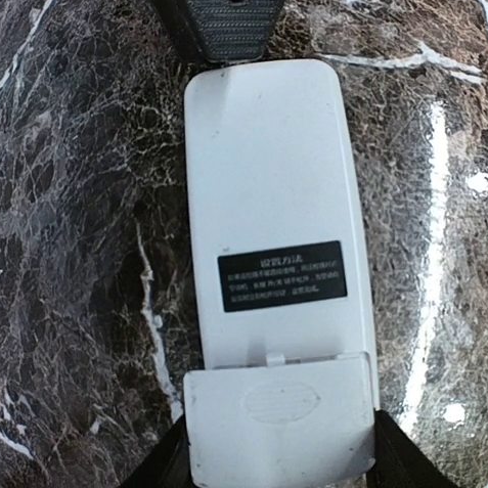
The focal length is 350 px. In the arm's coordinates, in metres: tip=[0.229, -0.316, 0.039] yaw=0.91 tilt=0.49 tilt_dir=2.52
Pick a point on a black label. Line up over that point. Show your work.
Black label: pixel (300, 273)
Spot straight below the gripper: (285, 429)
Error right in the image ≈ 0.004 m
Error up in the image ≈ 0.046 m
Image right, in the arm's axes = (cos(yaw), sin(yaw)) = (cos(0.91), sin(0.91)) = (0.614, 0.790)
Image up, in the arm's axes = (-sin(yaw), cos(yaw)) = (-0.790, 0.614)
Move = error right × image right + error up × image up = 0.004 × (0.614, 0.790) + 0.046 × (-0.790, 0.614) = (-0.034, 0.031) m
Target = tip + move = (0.229, -0.316) + (-0.034, 0.031) = (0.195, -0.285) m
Distance to move = √((-0.034)² + 0.031²) = 0.046 m
Lined up before the move (within 0.02 m)? 0.046 ≥ 0.02, so no
